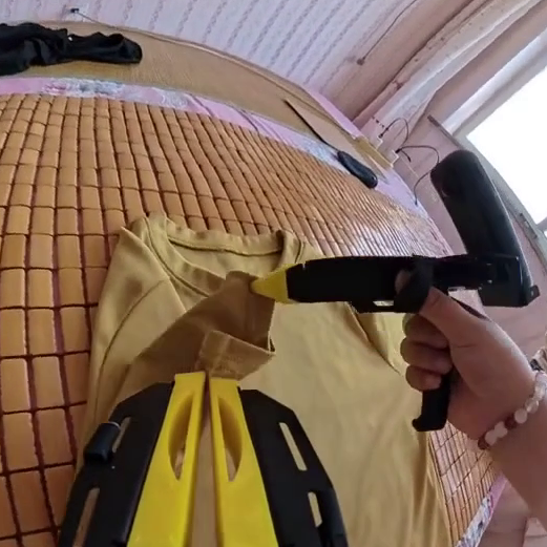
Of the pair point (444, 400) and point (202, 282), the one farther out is point (202, 282).
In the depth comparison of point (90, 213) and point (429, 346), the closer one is point (429, 346).
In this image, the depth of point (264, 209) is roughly forty-four centimetres.
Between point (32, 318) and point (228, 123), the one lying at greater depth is point (228, 123).
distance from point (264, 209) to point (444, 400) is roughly thirty-four centimetres
